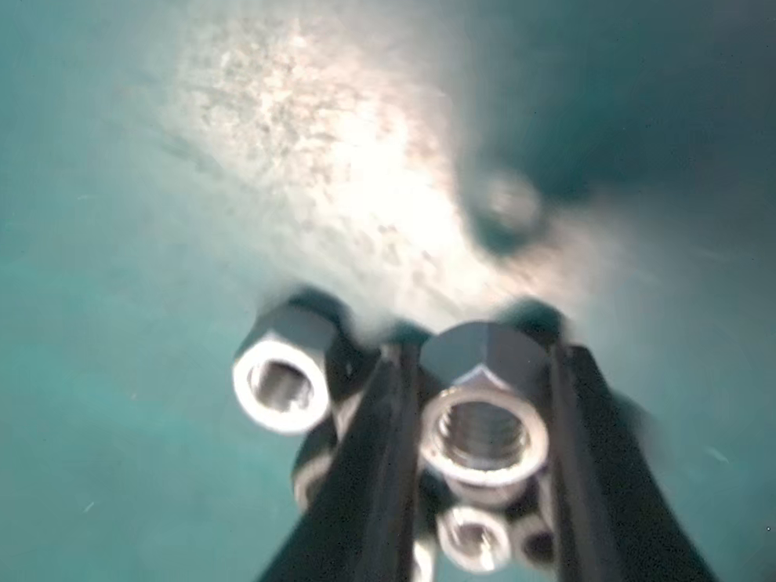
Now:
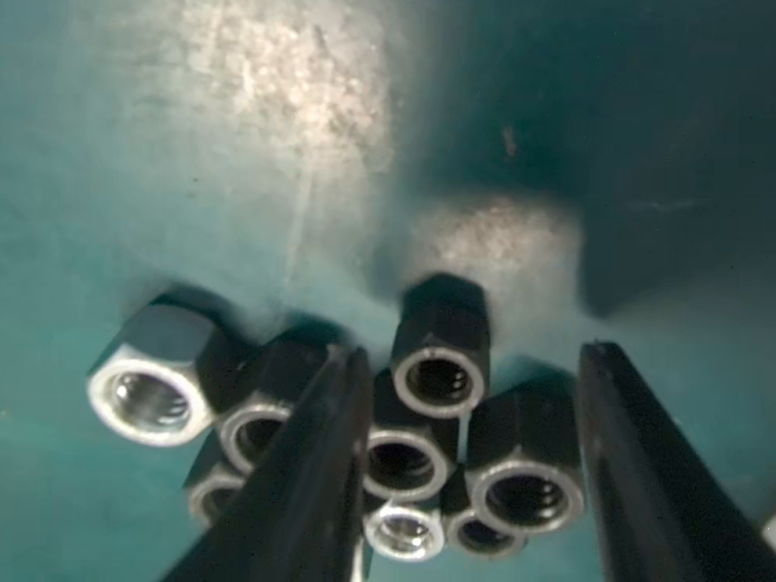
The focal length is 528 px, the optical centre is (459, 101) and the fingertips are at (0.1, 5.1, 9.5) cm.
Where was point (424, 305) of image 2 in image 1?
[506, 325]
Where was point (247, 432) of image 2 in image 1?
[352, 419]
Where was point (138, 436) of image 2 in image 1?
[268, 419]
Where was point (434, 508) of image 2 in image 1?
[501, 513]
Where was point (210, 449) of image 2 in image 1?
[320, 436]
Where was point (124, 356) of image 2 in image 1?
[267, 344]
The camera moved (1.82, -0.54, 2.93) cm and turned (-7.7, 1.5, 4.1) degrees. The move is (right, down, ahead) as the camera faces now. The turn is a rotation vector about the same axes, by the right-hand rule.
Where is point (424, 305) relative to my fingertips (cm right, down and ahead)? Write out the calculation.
In image 1: (506, 325)
Lens distortion: small
With the camera's turn undone = (506, 325) rotated by (7.7, -1.5, -4.1) degrees = (503, 242)
Disparity in x = 503 - 424 = 79 px
Pixels from centre = 503 - 459 = 44 px
Depth = (focal length * move right - pixels from centre * move ahead) / disparity = (528 * 1.82 - 44 * 2.93) / 79 = (960.96 - 128.92) / 79 = 832.04 / 79 = 10.5 cm
Right of the camera: about -0.7 cm
Down from the camera: about 3.8 cm
From the fingertips = (right, down, depth) - fingertips = (-0.7, 3.8, 10.5) - (0.1, 5.1, 9.5) = (-0.8, -1.3, 1.0) cm
Is that point where the fingertips would close? maybe
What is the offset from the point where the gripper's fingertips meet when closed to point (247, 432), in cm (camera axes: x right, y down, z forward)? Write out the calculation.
In image 1: (352, 419)
Lens distortion: small
With the camera's turn undone = (352, 419) rotated by (7.7, -1.5, -4.1) degrees = (364, 337)
Disparity in x = 364 - 247 = 117 px
Pixels from centre = 364 - 459 = -95 px
Depth = (focal length * move right - pixels from centre * move ahead) / disparity = (528 * 1.82 - (-95) * 2.93) / 117 = (960.96 - (-278.35)) / 117 = 1239.31 / 117 = 10.6 cm
Right of the camera: about -4.3 cm
Down from the camera: about 6.2 cm
From the fingertips = (right, down, depth) - fingertips = (-4.3, 6.2, 10.6) - (0.1, 5.1, 9.5) = (-4.4, 1.1, 1.1) cm
Is that point where the fingertips would close? maybe
